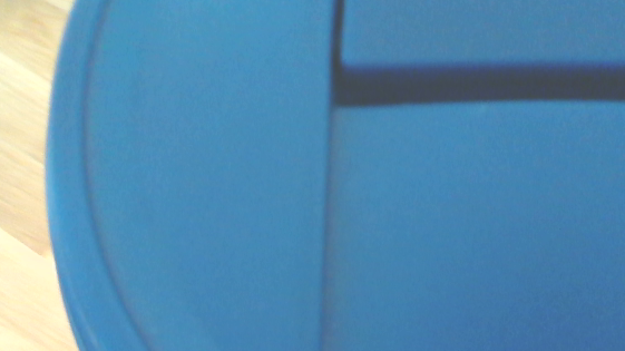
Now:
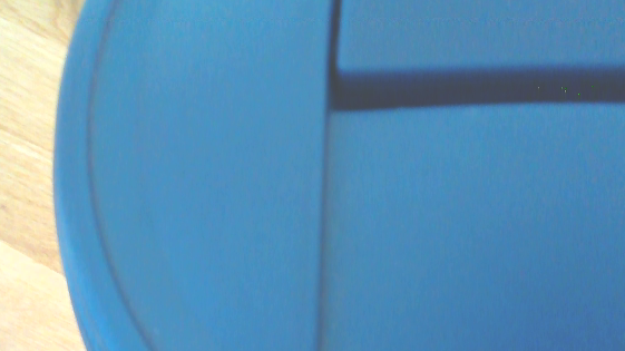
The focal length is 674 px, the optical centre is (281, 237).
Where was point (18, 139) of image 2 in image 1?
out of view
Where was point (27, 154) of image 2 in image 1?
out of view
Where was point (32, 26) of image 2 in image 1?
out of view
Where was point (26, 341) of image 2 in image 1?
out of view
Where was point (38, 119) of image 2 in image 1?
out of view
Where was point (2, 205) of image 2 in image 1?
out of view
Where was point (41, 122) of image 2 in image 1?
out of view
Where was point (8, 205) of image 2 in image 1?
out of view
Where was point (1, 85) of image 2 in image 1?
out of view
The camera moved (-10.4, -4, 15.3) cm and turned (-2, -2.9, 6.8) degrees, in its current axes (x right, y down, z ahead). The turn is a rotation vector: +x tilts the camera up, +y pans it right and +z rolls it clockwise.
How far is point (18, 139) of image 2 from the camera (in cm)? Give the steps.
Same point in image 1: out of view, so can't triangulate
Depth ≈ 33.7 cm
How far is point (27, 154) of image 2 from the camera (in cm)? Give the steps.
Same point in image 1: out of view, so can't triangulate
Depth ≈ 33.5 cm
